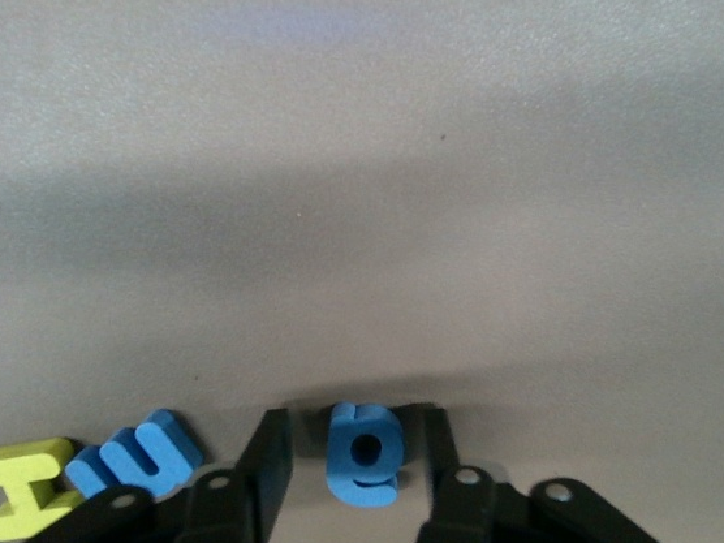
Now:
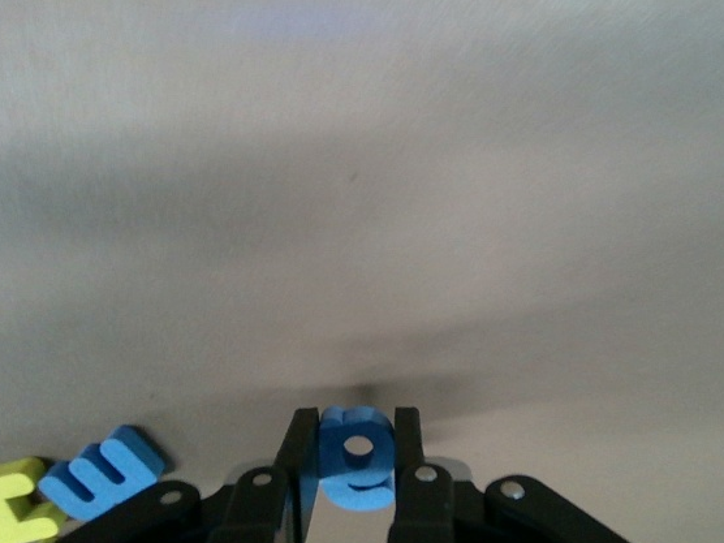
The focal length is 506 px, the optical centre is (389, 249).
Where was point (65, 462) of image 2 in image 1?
[96, 446]
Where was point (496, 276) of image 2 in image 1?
[596, 261]
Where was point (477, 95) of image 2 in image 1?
[589, 48]
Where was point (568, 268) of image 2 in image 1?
[679, 256]
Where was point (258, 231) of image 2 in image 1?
[331, 192]
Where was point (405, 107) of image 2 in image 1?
[507, 58]
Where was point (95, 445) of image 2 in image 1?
[130, 429]
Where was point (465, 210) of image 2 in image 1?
[566, 181]
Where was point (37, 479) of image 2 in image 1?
[64, 463]
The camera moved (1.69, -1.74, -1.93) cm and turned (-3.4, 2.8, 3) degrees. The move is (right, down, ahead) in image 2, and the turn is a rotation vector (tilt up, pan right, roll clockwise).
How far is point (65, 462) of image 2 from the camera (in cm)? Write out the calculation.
Same point in image 1: (96, 446)
Lens distortion: small
With the camera's turn undone = (96, 446) rotated by (3.4, -2.8, -3) degrees = (79, 433)
Disparity in y = 433 - 462 = -29 px
Pixels from centre = 433 - 249 = 184 px
Depth = (focal length · move down - pixels from centre · move ahead) / disparity = (506 · (-1.74) - 184 · (-1.93)) / (-29) = (-880.44 - (-355.12)) / (-29) = -525.32 / (-29) = 18.1 cm
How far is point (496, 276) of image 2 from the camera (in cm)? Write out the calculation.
Same point in image 1: (596, 261)
Lens distortion: small
With the camera's turn undone = (596, 261) rotated by (3.4, -2.8, -3) degrees = (567, 221)
Disparity in x = 567 - 496 = 71 px
Pixels from centre = 567 - 389 = 178 px
Depth = (focal length · move right - pixels from centre · move ahead) / disparity = (506 · 1.69 - 178 · (-1.93)) / 71 = (855.14 - (-343.54)) / 71 = 1198.68 / 71 = 16.9 cm
